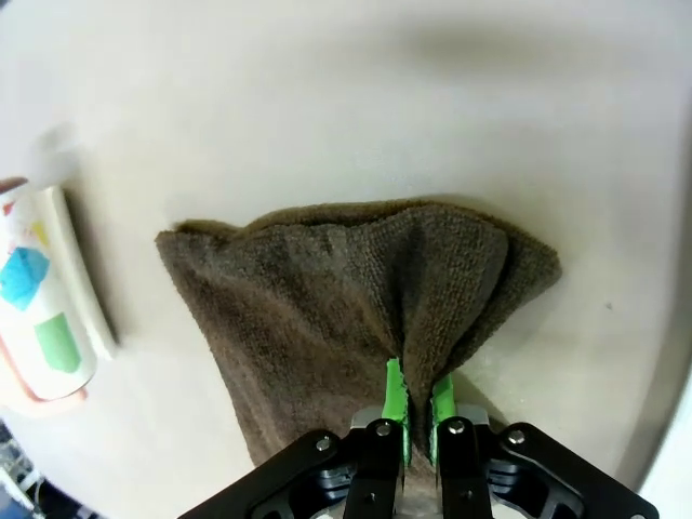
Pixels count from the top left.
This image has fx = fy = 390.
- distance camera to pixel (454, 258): 12.3 cm.
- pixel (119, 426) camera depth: 25.8 cm.
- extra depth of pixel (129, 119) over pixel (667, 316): 3.4 cm.
